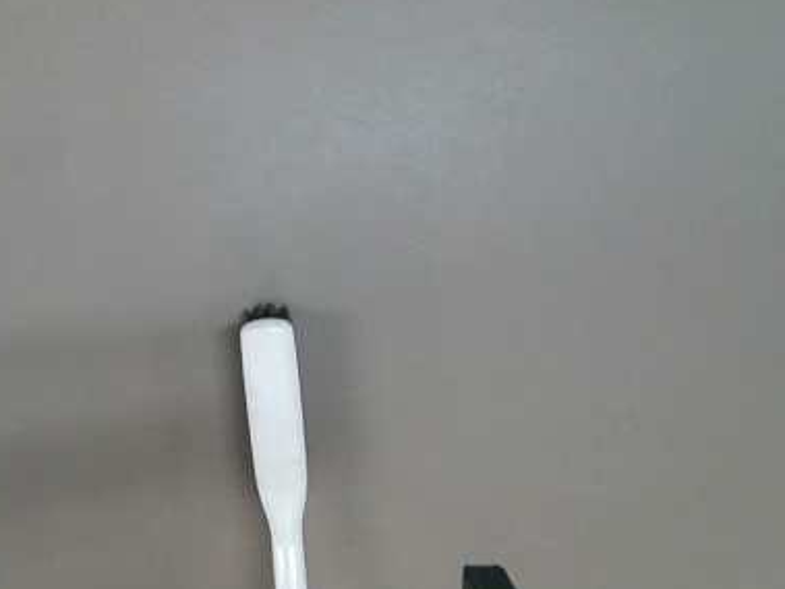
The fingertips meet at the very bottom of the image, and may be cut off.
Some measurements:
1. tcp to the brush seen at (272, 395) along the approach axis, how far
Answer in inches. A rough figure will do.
Roughly 16 in ahead of the tips.
